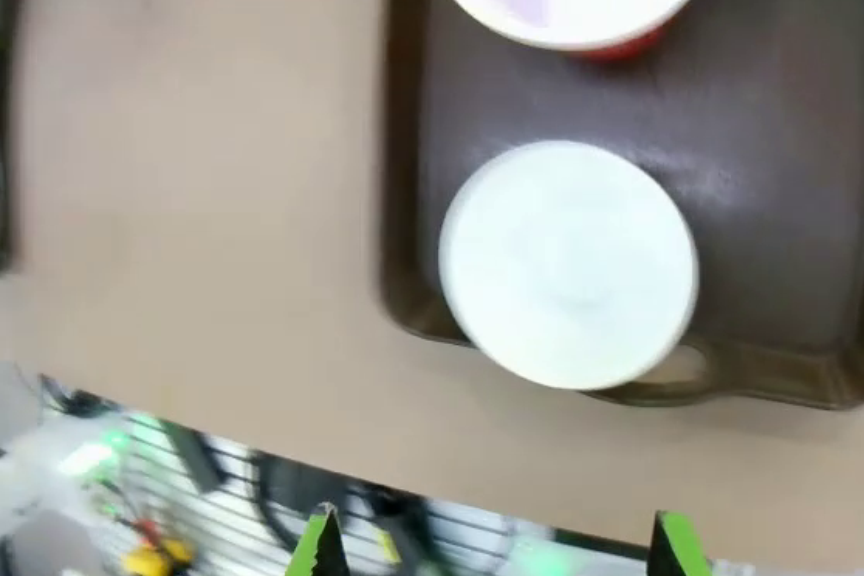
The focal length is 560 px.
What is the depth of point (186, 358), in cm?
42.0
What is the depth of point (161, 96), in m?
0.343
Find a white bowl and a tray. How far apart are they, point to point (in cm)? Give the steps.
White bowl: at (567, 256), depth ≈ 24.6 cm
Tray: at (773, 112), depth ≈ 23.8 cm
Difference in the image plane ≈ 13.6 cm
Depth difference = 24.6 − 23.8 = 0.8 cm
Total distance = √(difference in the image plane² + depth difference²) = √(13.6² + 0.8²) = 13.6 cm
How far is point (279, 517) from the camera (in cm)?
64.6
